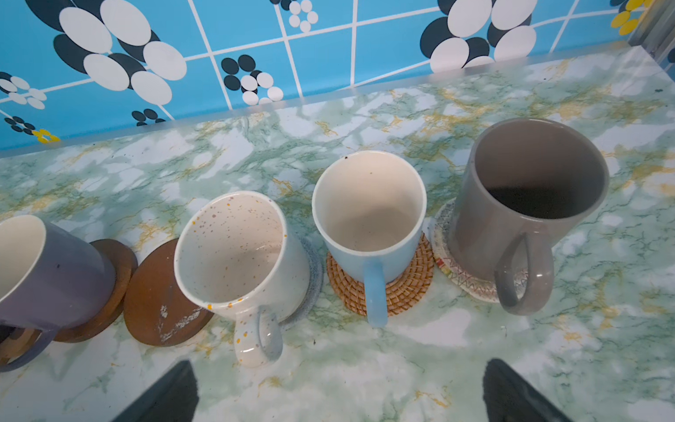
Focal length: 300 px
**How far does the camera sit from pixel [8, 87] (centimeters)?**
44.5 cm

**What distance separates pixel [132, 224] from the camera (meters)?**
0.381 m

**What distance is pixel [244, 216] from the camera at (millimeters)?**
268 mm

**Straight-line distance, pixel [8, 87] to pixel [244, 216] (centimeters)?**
48.3 cm

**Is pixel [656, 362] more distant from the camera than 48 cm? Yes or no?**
No

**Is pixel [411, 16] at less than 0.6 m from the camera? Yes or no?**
Yes

